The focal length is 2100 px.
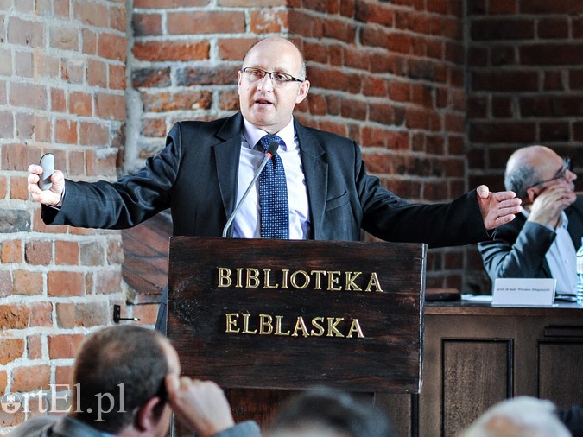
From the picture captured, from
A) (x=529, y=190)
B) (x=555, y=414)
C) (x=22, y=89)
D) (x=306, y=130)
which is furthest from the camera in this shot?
(x=529, y=190)

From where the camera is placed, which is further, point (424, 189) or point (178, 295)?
point (424, 189)

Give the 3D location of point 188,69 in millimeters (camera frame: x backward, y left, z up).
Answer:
(-7901, 387, 561)

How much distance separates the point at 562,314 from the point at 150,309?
1948mm

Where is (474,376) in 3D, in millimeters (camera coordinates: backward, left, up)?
(-6751, -590, -510)

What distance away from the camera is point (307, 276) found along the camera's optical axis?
4.74 m

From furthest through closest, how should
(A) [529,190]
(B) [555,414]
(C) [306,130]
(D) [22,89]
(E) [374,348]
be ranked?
1. (A) [529,190]
2. (D) [22,89]
3. (C) [306,130]
4. (E) [374,348]
5. (B) [555,414]

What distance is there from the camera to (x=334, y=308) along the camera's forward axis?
15.5ft

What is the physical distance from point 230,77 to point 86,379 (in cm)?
487

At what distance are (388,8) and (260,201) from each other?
3.61 m

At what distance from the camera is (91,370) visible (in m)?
3.02

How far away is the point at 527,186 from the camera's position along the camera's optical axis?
28.1ft

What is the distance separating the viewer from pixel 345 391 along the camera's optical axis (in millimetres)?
4710

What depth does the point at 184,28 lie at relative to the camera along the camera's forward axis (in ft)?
25.9

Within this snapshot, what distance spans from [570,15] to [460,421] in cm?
395

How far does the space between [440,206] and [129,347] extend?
2.75 metres

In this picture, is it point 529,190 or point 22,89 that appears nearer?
point 22,89

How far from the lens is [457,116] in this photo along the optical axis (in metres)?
10.0

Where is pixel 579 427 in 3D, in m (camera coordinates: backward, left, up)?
(-3.23, -0.44, -0.32)

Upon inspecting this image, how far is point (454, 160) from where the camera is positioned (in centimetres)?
1004

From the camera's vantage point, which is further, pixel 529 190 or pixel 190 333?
pixel 529 190

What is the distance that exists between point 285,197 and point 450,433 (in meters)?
1.51

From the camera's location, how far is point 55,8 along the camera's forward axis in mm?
7461
